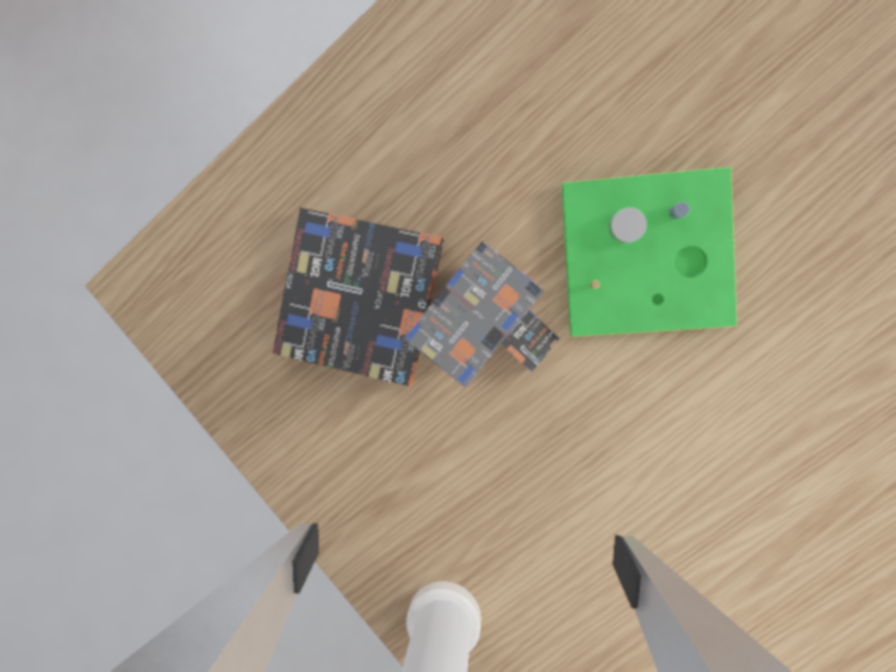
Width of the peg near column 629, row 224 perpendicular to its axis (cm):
4 cm
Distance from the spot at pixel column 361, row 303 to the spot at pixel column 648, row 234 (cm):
33 cm
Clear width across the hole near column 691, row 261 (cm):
4 cm
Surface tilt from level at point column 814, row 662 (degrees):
0 degrees
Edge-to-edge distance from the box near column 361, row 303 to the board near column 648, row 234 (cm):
14 cm
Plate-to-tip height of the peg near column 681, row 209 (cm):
2 cm
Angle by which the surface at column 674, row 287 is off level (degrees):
0 degrees
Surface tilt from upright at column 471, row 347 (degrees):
90 degrees
